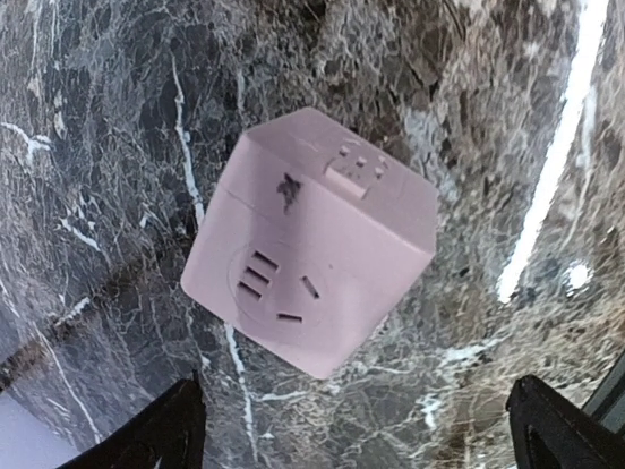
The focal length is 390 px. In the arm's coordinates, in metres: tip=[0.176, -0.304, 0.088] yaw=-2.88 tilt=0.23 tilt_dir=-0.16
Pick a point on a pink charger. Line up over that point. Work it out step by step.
Pink charger: pixel (315, 237)
Spot straight below the gripper: (398, 269)
Error right in the picture: about -0.015 m
Error up in the picture: about 0.041 m
Picture right, in the arm's axes = (cos(yaw), sin(yaw)) = (cos(-2.88), sin(-2.88)) = (-0.966, -0.259)
Picture up, in the arm's axes = (-sin(yaw), cos(yaw)) = (0.259, -0.966)
Move = error right * picture right + error up * picture up = -0.015 * (-0.966, -0.259) + 0.041 * (0.259, -0.966) = (0.025, -0.036) m
New position = tip + move = (0.176, -0.304) + (0.025, -0.036) = (0.201, -0.340) m
Length of the move = sqrt(0.025^2 + (-0.036)^2) = 0.044 m
Lined up before moving (within 0.02 m)? 0.044 >= 0.02, so no
